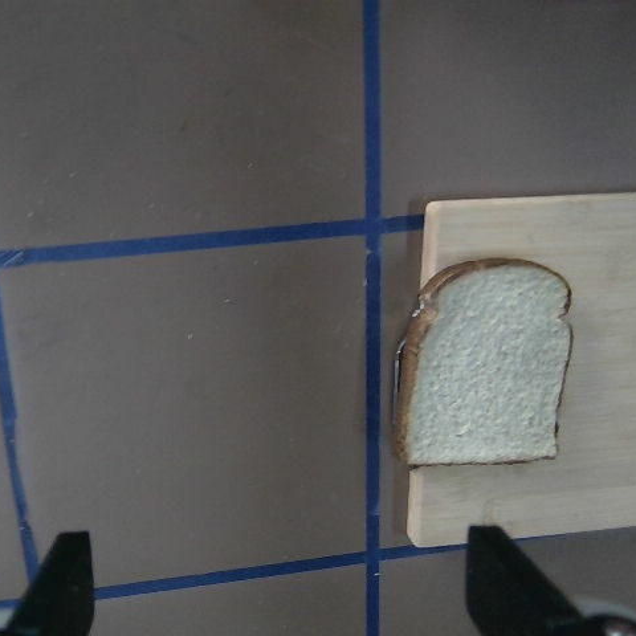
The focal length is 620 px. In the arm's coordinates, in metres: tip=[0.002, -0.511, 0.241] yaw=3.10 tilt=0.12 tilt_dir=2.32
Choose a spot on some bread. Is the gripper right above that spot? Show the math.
Bread: pixel (486, 350)
Going straight down, the gripper lands at: (215, 336)
Offset right in the picture ≈ 0.167 m
Offset up in the picture ≈ -0.011 m
Picture right, in the arm's axes = (cos(yaw), sin(yaw)) = (cos(3.10), sin(3.10)) = (-0.999, 0.042)
Picture up, in the arm's axes = (-sin(yaw), cos(yaw)) = (-0.042, -0.999)
Move = offset right · picture right + offset up · picture up = 0.167 · (-0.999, 0.042) + (-0.011) · (-0.042, -0.999) = (-0.166, 0.018) m
Target = tip + move = (0.002, -0.511) + (-0.166, 0.018) = (-0.164, -0.493) m
Length of the move = √((-0.166)² + 0.018²) = 0.167 m
Lined up (within 0.02 m)? 0.167 ≥ 0.02, so no
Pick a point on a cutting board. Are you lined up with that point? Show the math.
Cutting board: pixel (590, 237)
Going straight down, the gripper lands at: (215, 336)
Offset right in the picture ≈ 0.235 m
Offset up in the picture ≈ 0.056 m
Picture right, in the arm's axes = (cos(yaw), sin(yaw)) = (cos(3.10), sin(3.10)) = (-0.999, 0.042)
Picture up, in the arm's axes = (-sin(yaw), cos(yaw)) = (-0.042, -0.999)
Move = offset right · picture right + offset up · picture up = 0.235 · (-0.999, 0.042) + 0.056 · (-0.042, -0.999) = (-0.237, -0.046) m
Target = tip + move = (0.002, -0.511) + (-0.237, -0.046) = (-0.235, -0.557) m
Length of the move = √((-0.237)² + (-0.046)²) = 0.241 m
Lined up (within 0.02 m)? 0.241 ≥ 0.02, so no
